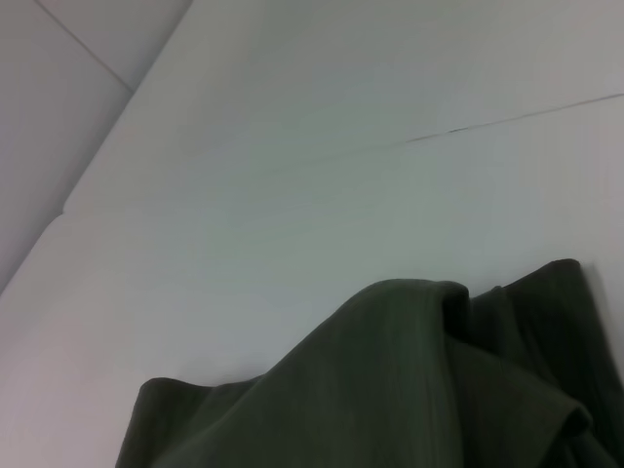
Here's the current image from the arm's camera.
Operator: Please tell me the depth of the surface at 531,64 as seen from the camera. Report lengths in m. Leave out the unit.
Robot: 0.380
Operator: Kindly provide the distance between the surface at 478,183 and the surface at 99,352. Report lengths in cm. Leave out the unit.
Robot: 34.2
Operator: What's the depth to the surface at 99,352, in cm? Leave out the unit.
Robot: 50.0
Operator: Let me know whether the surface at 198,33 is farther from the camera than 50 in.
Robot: No.
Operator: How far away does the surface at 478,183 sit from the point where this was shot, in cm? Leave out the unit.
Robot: 34.6
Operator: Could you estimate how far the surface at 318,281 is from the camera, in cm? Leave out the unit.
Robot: 38.1
